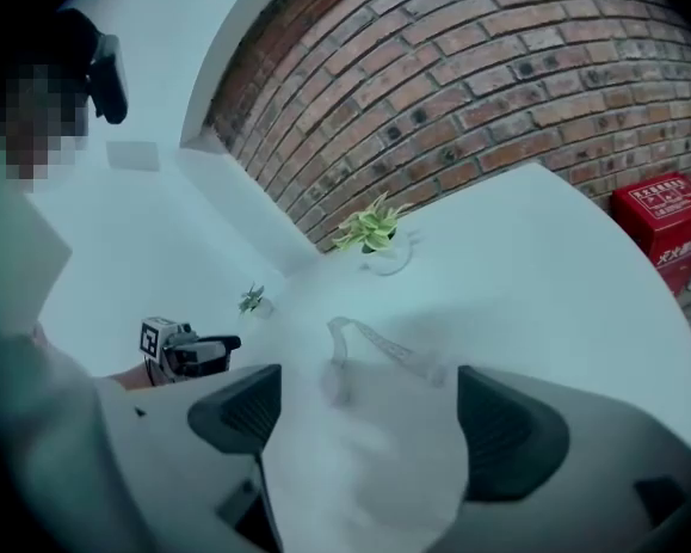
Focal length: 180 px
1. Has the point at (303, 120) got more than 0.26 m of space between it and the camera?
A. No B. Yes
B. Yes
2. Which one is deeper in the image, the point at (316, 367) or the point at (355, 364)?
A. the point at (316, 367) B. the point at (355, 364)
A. the point at (316, 367)
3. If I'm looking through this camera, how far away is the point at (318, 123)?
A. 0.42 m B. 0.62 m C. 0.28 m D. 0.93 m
A. 0.42 m
